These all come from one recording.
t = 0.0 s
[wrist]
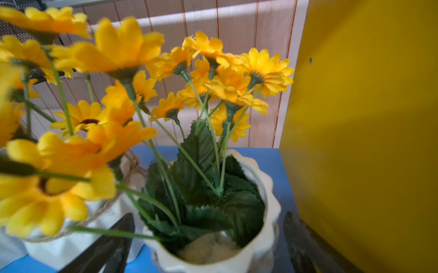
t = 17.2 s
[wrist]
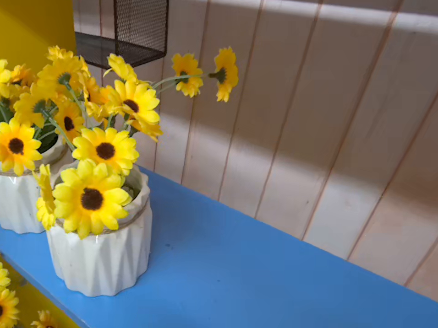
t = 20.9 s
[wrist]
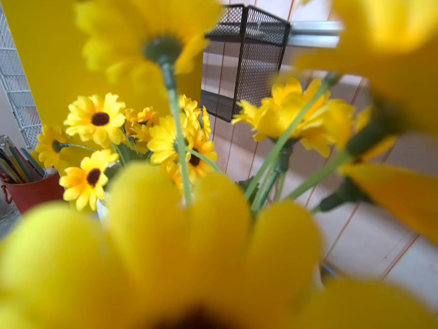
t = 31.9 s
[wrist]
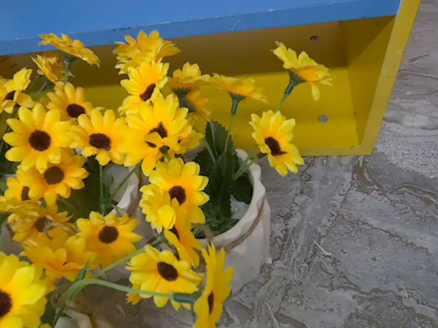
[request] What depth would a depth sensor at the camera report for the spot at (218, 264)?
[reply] About 13.5 centimetres
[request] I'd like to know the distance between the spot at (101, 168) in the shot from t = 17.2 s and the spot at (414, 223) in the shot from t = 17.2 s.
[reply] About 43.9 centimetres
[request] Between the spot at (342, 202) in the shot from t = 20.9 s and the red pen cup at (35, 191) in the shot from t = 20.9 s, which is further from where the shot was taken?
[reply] The red pen cup at (35, 191) in the shot from t = 20.9 s
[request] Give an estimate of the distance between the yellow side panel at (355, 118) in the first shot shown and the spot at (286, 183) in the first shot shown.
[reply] About 12.1 centimetres
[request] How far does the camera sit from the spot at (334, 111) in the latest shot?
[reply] About 36.6 centimetres
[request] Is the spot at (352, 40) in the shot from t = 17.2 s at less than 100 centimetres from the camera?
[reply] Yes
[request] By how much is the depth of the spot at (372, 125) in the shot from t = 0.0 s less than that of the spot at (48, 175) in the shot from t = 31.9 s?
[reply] 12.8 centimetres
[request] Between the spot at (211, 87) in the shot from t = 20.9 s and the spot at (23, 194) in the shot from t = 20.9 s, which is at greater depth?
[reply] The spot at (211, 87) in the shot from t = 20.9 s
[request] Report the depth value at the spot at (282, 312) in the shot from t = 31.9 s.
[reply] About 26.3 centimetres
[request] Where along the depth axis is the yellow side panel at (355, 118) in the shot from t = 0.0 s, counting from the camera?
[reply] About 9.5 centimetres
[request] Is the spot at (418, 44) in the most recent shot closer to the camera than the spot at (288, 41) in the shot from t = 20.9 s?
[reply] No
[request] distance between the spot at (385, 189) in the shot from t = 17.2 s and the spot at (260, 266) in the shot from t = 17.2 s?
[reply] About 24.0 centimetres
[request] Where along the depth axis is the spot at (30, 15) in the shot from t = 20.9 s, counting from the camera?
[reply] About 13.4 centimetres
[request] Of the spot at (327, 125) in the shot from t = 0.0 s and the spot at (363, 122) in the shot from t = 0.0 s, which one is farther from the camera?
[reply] The spot at (327, 125) in the shot from t = 0.0 s
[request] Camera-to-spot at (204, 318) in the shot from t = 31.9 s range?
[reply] About 12.4 centimetres
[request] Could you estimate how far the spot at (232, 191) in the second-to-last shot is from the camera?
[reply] About 5.2 centimetres
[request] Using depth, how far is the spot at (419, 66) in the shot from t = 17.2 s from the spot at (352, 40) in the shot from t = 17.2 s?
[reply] About 7.3 centimetres
